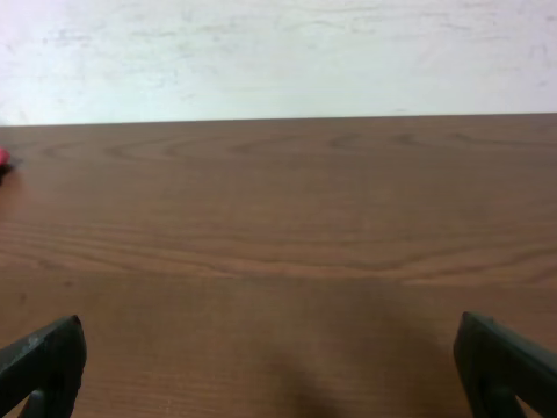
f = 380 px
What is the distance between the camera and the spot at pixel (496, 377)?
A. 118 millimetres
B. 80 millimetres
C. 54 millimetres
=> B
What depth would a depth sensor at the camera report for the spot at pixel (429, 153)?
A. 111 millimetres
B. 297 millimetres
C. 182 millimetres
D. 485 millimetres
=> D
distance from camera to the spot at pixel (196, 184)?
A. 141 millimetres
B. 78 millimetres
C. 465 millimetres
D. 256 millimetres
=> C
